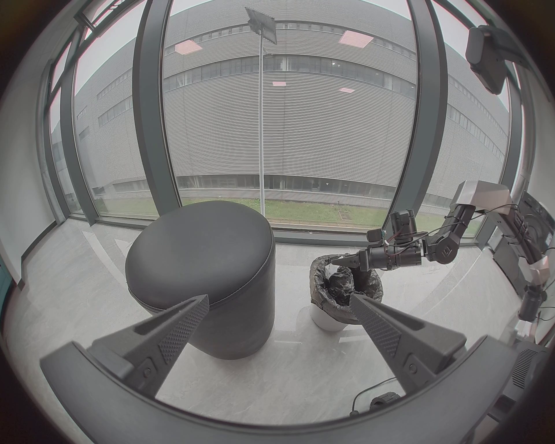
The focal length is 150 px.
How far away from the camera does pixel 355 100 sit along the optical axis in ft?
1.77

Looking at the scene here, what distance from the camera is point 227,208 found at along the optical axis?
0.35 meters

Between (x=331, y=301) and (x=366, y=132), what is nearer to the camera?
(x=331, y=301)

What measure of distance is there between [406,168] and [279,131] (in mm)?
731

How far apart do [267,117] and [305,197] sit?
0.47 metres

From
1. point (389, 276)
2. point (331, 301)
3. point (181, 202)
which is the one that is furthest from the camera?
point (181, 202)

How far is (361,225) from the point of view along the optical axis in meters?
0.91

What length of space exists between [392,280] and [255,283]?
835 mm

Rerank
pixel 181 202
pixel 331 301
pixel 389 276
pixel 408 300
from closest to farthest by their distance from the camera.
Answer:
pixel 331 301 < pixel 408 300 < pixel 389 276 < pixel 181 202

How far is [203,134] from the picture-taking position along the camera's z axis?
0.68 meters

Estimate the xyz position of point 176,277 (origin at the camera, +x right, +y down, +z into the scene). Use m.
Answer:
(-0.149, 0.079, 0.188)

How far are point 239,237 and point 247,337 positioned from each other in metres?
0.23

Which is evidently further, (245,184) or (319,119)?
(245,184)

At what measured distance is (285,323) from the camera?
52.5 centimetres

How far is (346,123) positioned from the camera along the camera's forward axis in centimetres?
61.1

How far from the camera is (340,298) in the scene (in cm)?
41.9

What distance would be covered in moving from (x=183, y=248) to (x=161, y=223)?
0.12 meters

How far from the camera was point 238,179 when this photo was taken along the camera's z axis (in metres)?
0.81

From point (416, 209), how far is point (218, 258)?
3.096ft

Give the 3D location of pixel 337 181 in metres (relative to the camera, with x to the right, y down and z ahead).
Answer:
(0.327, -0.226, 0.774)

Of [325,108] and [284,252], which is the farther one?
[284,252]

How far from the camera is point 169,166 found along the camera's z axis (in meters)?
0.76

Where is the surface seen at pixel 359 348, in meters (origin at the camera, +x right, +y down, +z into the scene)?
(0.309, 0.476, 0.423)
